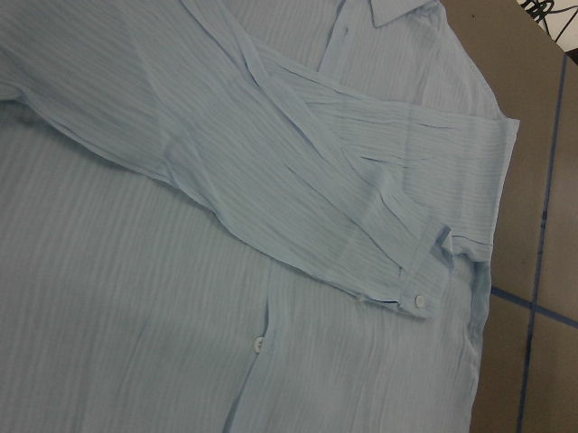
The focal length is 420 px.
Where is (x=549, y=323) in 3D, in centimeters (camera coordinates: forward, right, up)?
(57.0, 35.4, -14.2)

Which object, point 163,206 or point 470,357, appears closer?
point 163,206

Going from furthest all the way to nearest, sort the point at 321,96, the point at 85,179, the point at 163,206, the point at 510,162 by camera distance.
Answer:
the point at 510,162 > the point at 321,96 > the point at 163,206 > the point at 85,179

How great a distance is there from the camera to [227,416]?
0.317 m

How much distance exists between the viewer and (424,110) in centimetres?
45.8

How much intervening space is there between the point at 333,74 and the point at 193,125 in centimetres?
15.3

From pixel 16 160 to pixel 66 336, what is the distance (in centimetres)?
11.5

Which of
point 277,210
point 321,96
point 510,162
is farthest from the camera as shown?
point 510,162

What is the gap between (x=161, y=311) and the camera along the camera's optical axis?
0.296m

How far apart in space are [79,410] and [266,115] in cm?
25.5

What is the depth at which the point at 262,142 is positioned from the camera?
34.9 cm

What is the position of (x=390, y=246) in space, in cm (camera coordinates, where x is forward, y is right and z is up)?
(41.8, 10.1, -2.8)

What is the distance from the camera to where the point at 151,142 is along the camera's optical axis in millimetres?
300

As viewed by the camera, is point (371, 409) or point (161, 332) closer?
point (161, 332)

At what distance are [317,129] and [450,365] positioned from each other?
11.54 inches

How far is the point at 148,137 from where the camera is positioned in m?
0.299

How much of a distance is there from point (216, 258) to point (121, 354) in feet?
0.303

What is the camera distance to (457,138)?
488 millimetres

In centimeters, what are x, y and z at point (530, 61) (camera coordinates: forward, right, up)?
(58.8, 33.9, 22.1)

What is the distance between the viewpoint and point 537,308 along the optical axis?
0.558 meters

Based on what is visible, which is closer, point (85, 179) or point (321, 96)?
point (85, 179)

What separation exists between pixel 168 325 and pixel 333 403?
169mm

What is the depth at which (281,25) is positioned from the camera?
0.368 metres
